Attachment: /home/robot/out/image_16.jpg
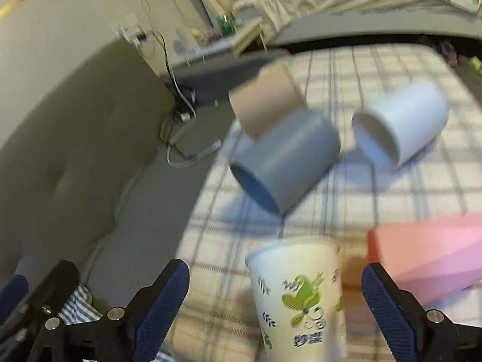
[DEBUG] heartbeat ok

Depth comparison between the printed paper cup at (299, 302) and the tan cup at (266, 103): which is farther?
the tan cup
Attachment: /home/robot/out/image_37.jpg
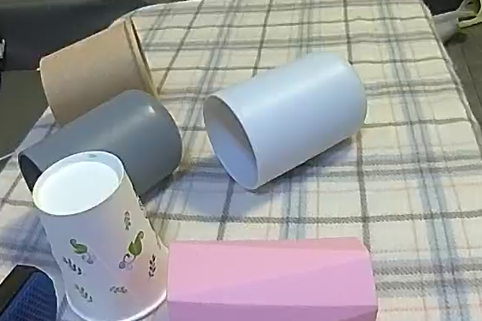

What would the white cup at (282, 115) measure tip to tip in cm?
11.9 cm
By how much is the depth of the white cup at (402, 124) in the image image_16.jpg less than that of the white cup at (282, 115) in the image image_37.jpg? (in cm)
14.0 cm
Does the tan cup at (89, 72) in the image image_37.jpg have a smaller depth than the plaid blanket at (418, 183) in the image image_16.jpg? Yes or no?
no
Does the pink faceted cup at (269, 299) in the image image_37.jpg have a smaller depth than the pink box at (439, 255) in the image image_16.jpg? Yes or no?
no
